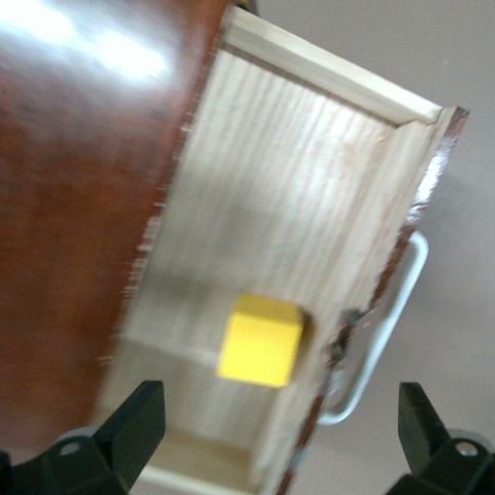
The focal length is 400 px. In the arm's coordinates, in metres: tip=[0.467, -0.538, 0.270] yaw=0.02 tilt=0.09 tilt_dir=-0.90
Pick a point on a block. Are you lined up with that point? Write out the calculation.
Block: pixel (261, 339)
Spot straight below the gripper: (282, 301)
Gap right in the picture ≈ -0.016 m
Gap up in the picture ≈ -0.020 m
Picture right, in the arm's axes = (cos(yaw), sin(yaw)) = (cos(0.02), sin(0.02)) = (1.000, 0.020)
Picture up, in the arm's axes = (-sin(yaw), cos(yaw)) = (-0.020, 1.000)
Move = gap right × picture right + gap up × picture up = -0.016 × (1.000, 0.020) + (-0.020) × (-0.020, 1.000) = (-0.016, -0.020) m
Target = tip + move = (0.467, -0.538) + (-0.016, -0.020) = (0.451, -0.558) m
Distance to move = √((-0.016)² + (-0.020)²) = 0.026 m
Lined up (within 0.02 m)? 0.026 ≥ 0.02, so no
